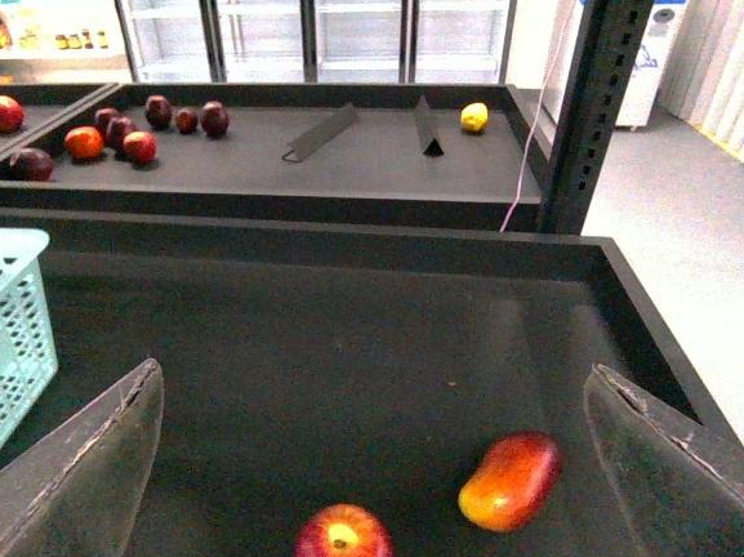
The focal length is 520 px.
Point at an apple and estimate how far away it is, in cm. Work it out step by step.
Location: (344, 538)
Opposite edges: (298, 537), (388, 537)
Span in the image = 388 - 298 = 90 px
Physical span ≈ 7.4 cm
Depth = focal length * physical span / span in the image = 520 * 7.4 / 90 = 42.8 cm
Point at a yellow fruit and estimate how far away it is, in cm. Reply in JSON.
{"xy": [476, 112], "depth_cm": 127.6}
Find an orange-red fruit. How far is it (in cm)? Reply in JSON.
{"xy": [502, 498], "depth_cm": 44.7}
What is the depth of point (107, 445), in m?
0.077
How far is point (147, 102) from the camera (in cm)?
141.9
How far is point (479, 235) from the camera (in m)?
0.784
